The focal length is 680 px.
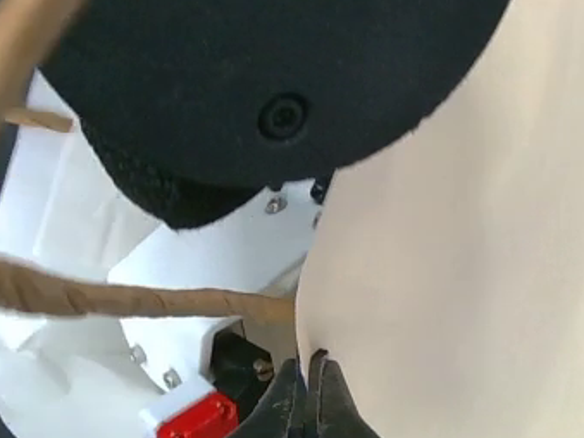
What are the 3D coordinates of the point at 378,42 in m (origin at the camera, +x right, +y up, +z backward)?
(0.010, 0.020, -0.078)

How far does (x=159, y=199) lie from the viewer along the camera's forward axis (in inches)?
4.43

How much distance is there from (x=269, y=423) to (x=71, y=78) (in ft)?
0.19

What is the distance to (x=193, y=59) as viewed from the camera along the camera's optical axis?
0.237ft

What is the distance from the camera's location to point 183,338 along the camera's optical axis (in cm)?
17.1

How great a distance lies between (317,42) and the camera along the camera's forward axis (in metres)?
0.08

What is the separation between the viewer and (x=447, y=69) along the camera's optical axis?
85 mm

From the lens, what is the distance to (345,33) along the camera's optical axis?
76 millimetres

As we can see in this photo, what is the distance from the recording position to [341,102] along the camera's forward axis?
3.21 inches

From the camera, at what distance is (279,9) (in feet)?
0.24

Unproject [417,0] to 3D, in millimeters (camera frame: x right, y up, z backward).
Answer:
(14, 24, -78)

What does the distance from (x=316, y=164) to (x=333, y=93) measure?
0.01 meters

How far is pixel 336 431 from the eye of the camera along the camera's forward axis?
0.321 feet

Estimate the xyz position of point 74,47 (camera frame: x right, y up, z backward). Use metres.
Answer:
(-0.020, 0.016, -0.068)

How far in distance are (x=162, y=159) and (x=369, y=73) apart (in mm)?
26

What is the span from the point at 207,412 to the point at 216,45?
115 millimetres
